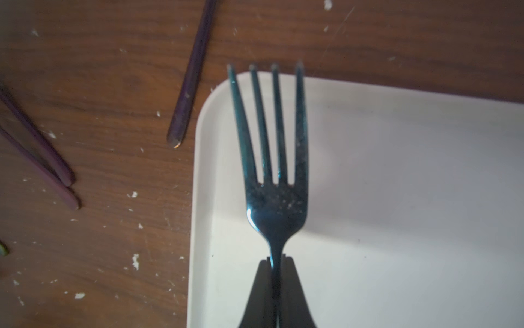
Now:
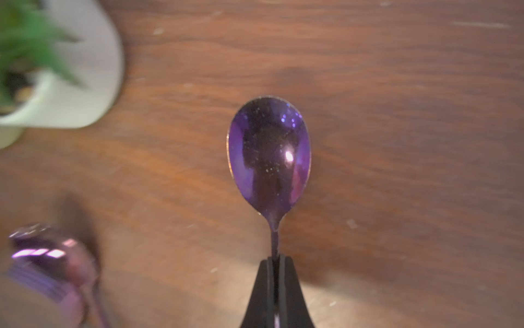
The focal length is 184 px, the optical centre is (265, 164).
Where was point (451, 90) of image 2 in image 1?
out of view
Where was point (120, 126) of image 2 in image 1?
out of view
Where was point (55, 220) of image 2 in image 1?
out of view
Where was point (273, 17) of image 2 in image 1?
out of view
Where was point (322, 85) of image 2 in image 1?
out of view
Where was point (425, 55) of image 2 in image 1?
out of view
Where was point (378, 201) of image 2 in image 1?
out of view
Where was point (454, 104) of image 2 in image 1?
out of view
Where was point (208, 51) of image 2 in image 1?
out of view
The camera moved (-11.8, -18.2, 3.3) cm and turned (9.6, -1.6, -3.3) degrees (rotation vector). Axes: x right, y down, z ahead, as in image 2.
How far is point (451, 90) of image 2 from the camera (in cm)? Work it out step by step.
Match in image 1: out of view, so can't triangulate
Depth by eye ≈ 8.8 cm
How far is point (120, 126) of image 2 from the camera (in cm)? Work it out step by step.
Match in image 1: out of view, so can't triangulate
Depth by eye ≈ 13.2 cm
